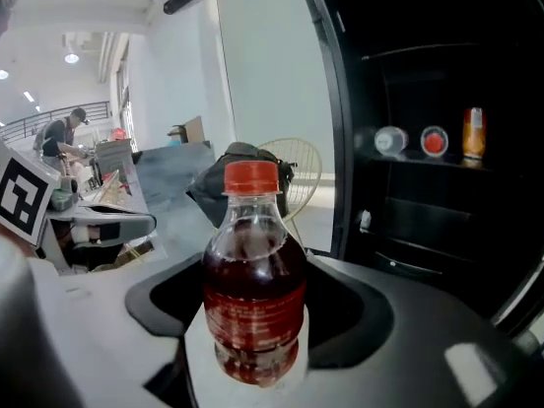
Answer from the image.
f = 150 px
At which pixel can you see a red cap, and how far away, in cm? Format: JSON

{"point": [250, 176], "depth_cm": 8}

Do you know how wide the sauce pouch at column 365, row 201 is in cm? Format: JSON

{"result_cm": null}

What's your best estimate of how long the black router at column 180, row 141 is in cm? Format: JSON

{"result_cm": null}

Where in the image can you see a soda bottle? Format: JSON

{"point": [252, 280]}

